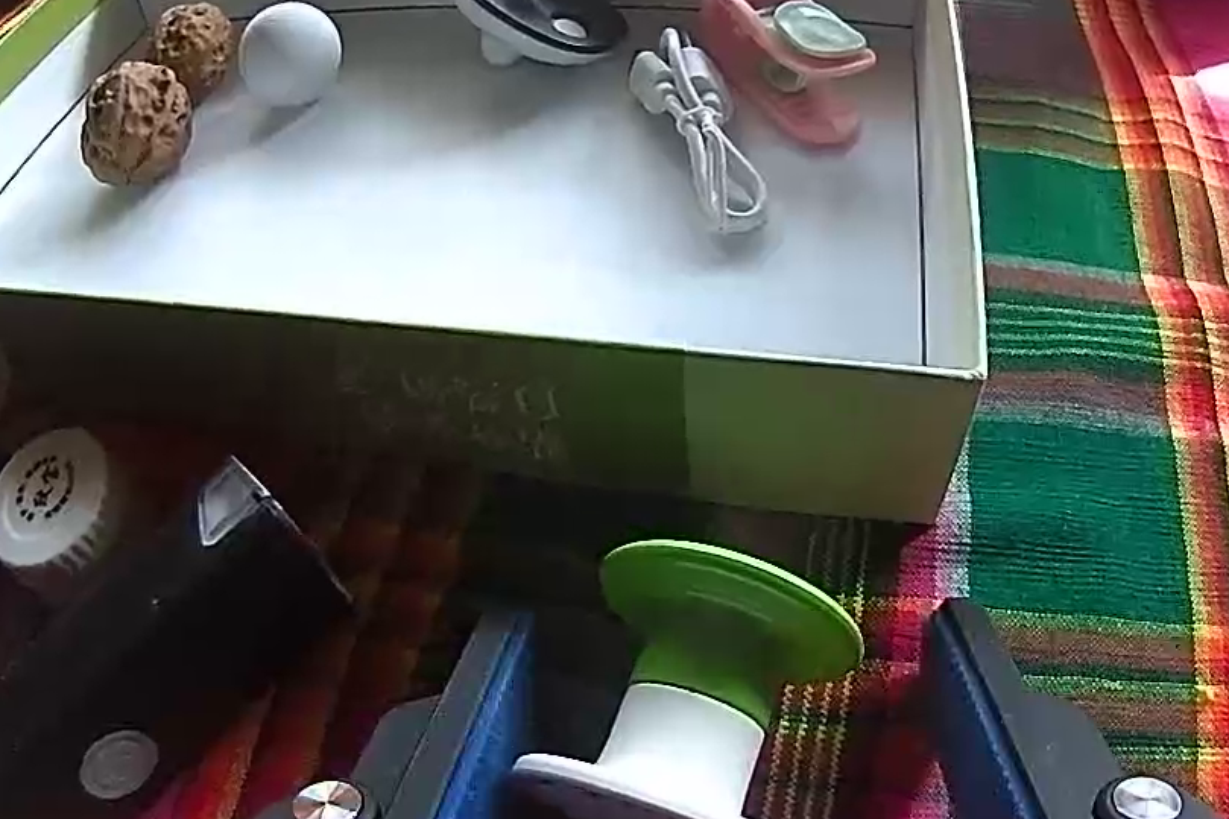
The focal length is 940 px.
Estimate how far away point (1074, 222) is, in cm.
18.5
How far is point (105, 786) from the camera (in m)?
0.097
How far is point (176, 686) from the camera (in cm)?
10.3
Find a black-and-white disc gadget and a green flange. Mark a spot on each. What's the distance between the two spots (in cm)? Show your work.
Black-and-white disc gadget: at (533, 9), depth: about 20.0 cm
Green flange: at (736, 626), depth: about 10.4 cm
Difference in the image plane: about 12.2 cm
Depth difference = 20.0 - 10.4 = 9.6 cm
Distance = sqrt(difference in the image plane^2 + depth difference^2) = sqrt(12.2^2 + 9.6^2) = 15.5 cm
